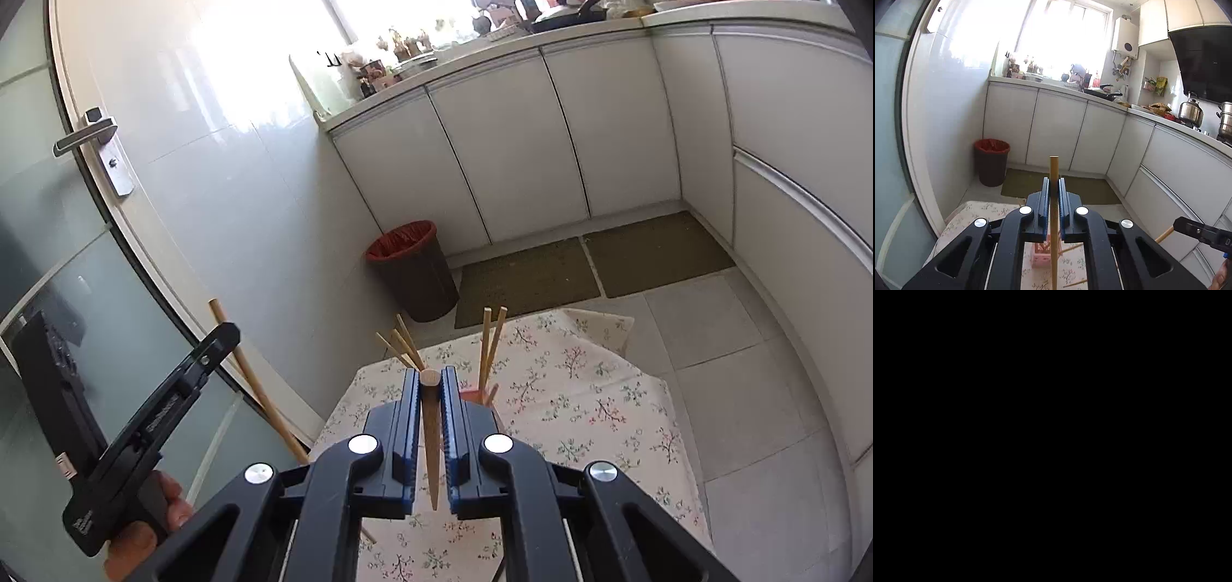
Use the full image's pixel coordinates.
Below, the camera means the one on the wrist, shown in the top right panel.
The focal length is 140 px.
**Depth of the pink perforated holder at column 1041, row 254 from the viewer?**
28.0 centimeters

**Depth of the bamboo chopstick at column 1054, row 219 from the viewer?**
11.8 centimeters

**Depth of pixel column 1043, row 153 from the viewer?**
123.1 centimeters

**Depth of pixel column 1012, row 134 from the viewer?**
113.8 centimeters

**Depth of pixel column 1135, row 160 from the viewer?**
99.3 centimeters

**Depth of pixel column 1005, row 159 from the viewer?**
97.9 centimeters

